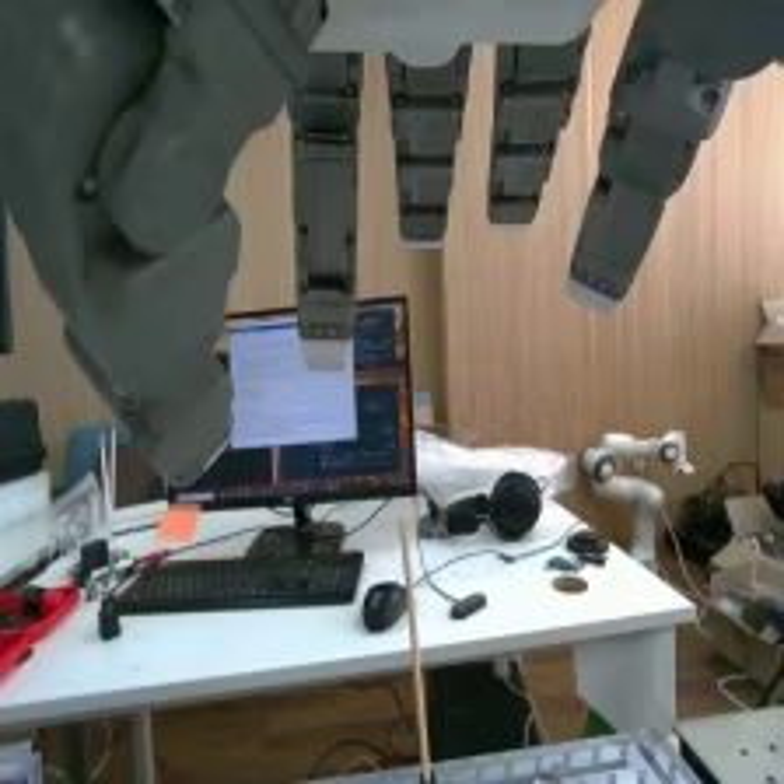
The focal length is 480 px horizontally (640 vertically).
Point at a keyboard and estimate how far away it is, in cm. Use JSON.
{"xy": [239, 582], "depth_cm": 86.3}
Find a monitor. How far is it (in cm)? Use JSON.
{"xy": [295, 411], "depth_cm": 102.5}
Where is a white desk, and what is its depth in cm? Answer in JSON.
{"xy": [523, 614], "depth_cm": 73.4}
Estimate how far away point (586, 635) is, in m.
0.698
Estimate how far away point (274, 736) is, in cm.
172.6
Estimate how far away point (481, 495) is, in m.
1.092
